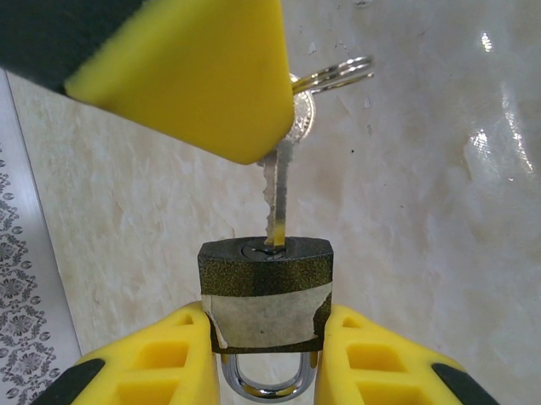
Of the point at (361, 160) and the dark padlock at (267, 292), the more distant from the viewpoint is the point at (361, 160).
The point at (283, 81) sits 6cm from the camera.
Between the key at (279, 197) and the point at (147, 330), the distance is 4cm.
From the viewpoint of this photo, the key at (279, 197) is 8cm away.
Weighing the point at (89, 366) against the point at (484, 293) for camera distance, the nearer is the point at (89, 366).
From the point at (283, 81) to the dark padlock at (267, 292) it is 5cm.
